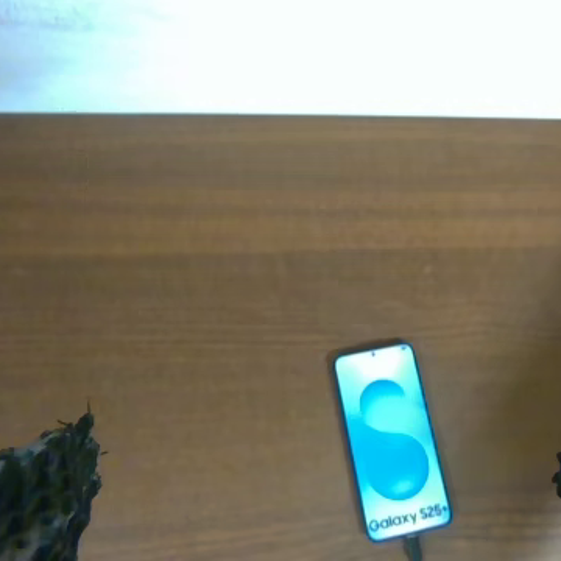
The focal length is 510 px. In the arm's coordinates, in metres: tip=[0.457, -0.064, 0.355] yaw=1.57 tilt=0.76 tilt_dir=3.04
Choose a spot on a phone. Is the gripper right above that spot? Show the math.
Phone: pixel (377, 376)
Where the gripper would land: (295, 441)
Error right in the picture ≈ 0.072 m
Error up in the picture ≈ 0.057 m
Picture right, in the arm's axes = (cos(yaw), sin(yaw)) = (cos(1.57), sin(1.57)) = (0.001, 1.000)
Picture up, in the arm's axes = (-sin(yaw), cos(yaw)) = (-1.000, 0.001)
Move = error right × picture right + error up × picture up = 0.072 × (0.001, 1.000) + 0.057 × (-1.000, 0.001) = (-0.057, 0.072) m
New position = tip + move = (0.457, -0.064) + (-0.057, 0.072) = (0.400, 0.008) m
Length of the move = √((-0.057)² + 0.072²) = 0.092 m
Lined up (within 0.02 m)? 0.092 ≥ 0.02, so no
